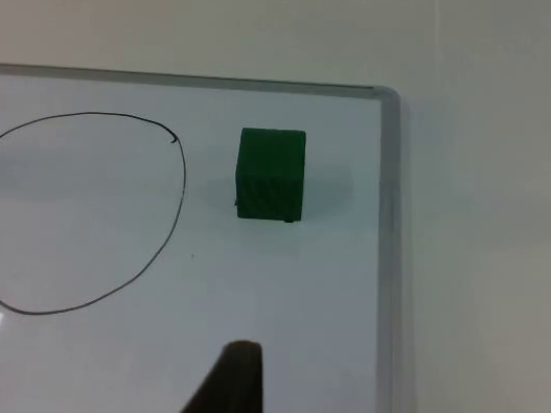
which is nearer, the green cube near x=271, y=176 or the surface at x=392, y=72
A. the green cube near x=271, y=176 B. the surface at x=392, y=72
A
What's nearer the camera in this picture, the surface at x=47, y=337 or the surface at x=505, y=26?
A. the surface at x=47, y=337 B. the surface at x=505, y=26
A
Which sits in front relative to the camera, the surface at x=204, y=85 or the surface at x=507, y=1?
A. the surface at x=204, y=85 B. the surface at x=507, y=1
A
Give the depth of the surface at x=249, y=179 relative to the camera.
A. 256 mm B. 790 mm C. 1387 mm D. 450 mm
D
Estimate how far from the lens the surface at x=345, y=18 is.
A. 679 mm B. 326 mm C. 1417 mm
A
